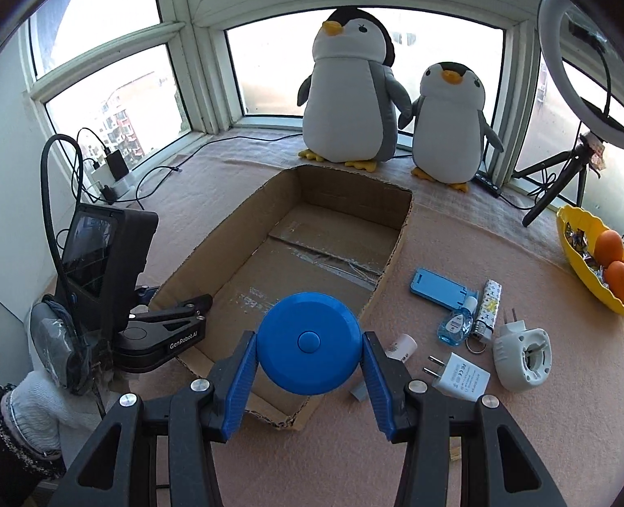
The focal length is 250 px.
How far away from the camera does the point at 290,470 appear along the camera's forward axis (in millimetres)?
147

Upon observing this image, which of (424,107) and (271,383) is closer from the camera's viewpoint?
(271,383)

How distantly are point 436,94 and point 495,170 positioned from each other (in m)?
0.191

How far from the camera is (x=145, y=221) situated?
0.127 metres

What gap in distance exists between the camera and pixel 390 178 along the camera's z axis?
1.313 ft

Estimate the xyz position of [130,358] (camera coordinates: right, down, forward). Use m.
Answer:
(-0.110, 0.061, 0.115)

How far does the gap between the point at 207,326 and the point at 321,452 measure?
167 mm

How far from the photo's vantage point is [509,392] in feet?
0.530

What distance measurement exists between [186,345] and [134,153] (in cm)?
59.4

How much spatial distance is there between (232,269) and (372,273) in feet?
0.514

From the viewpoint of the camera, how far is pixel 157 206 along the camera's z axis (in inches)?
16.40

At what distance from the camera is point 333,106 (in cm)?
37.1

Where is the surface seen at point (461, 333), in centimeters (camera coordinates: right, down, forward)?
(13.8, 7.1, 19.5)

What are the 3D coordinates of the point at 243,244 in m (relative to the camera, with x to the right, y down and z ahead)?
(-0.079, -0.011, 0.288)

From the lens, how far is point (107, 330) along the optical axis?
0.106m

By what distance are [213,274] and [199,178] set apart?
0.297 m

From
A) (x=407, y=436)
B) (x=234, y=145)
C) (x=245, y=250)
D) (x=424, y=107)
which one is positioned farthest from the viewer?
(x=234, y=145)

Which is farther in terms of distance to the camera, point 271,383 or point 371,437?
point 271,383

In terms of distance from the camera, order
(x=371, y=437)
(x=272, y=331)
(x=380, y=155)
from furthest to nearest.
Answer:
(x=380, y=155) → (x=371, y=437) → (x=272, y=331)

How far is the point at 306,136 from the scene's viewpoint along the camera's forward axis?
1.459ft

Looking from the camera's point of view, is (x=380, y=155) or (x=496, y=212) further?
(x=380, y=155)

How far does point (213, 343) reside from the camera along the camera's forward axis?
0.226 meters

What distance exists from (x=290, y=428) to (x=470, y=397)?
0.148 m
